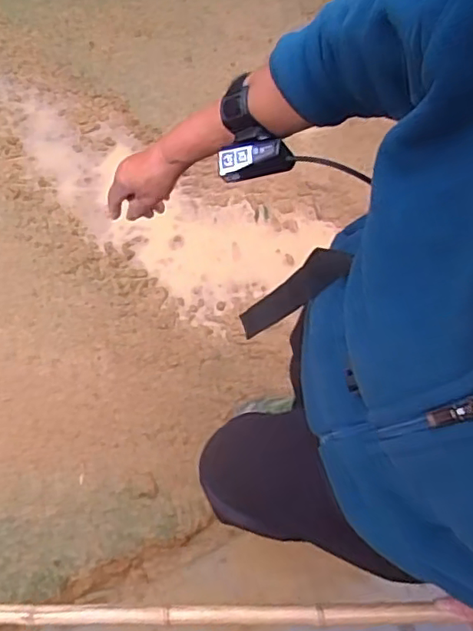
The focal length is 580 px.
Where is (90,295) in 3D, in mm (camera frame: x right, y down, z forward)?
(-350, -49, 1365)

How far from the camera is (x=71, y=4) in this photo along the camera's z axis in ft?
4.759

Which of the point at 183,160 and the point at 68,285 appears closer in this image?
the point at 183,160

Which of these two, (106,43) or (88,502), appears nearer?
(88,502)

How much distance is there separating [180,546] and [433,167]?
1.138m

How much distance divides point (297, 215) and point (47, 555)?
36.42 inches

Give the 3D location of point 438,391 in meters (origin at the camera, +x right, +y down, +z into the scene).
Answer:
(0.092, 0.033, 0.300)

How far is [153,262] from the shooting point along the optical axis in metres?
1.416

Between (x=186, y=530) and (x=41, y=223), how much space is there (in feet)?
2.510

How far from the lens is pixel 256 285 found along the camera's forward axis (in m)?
1.418

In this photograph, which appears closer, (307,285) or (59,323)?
(307,285)

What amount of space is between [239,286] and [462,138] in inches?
45.12

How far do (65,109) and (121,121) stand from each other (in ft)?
0.535

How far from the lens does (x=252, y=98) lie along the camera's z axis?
1.699ft

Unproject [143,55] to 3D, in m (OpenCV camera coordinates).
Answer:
(-0.246, -0.693, 1.448)

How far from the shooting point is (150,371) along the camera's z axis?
1.342 meters

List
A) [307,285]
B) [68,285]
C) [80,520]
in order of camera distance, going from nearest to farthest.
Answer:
[307,285] → [80,520] → [68,285]

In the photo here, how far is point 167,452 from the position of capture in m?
1.298

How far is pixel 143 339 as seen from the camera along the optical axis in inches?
53.67

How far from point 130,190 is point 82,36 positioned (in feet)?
3.448

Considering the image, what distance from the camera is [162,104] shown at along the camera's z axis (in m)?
1.439

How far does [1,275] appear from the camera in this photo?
1.328m

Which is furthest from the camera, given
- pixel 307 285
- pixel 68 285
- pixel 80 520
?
pixel 68 285
